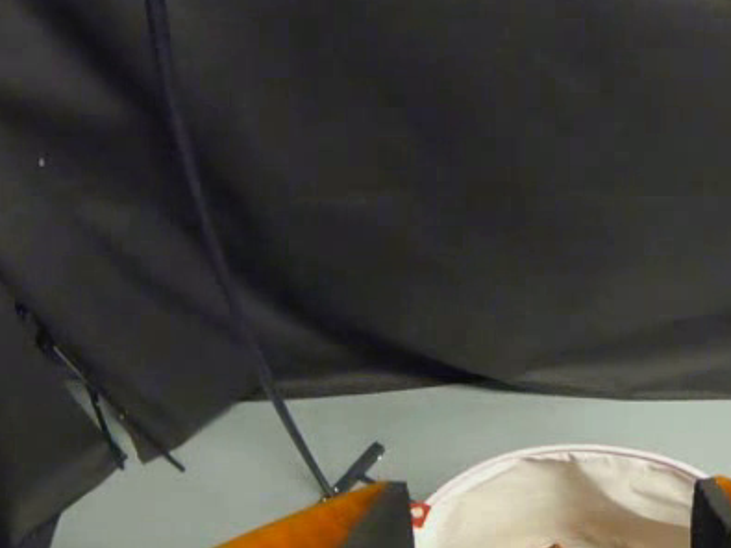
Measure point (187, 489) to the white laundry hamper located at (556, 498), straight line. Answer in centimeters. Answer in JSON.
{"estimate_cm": 86.4}
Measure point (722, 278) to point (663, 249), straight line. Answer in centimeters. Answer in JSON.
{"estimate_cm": 16.5}
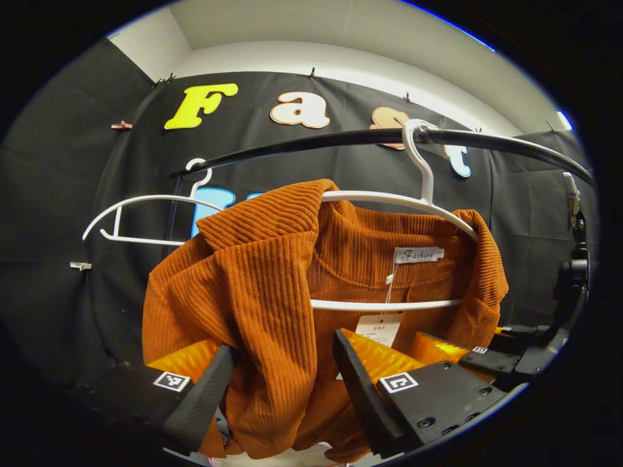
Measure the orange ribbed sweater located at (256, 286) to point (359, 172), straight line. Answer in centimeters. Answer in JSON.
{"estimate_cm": 70.8}
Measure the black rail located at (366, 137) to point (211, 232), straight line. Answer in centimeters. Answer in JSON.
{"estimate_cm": 16.6}
